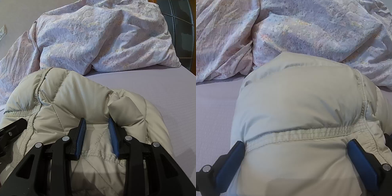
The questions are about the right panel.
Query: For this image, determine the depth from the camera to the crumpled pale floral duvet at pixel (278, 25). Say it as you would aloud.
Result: twenty-six centimetres
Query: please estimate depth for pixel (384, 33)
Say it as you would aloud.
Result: twenty-seven centimetres
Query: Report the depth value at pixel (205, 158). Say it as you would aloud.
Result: twelve centimetres
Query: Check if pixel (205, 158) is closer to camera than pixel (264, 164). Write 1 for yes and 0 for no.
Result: 0
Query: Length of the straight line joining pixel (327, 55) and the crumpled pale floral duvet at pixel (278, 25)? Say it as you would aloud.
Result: fourteen centimetres
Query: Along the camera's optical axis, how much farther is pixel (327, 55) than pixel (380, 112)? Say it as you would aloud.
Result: seventeen centimetres
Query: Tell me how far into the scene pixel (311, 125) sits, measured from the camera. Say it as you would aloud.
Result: ten centimetres
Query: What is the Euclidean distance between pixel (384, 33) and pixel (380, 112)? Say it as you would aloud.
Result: thirty-three centimetres
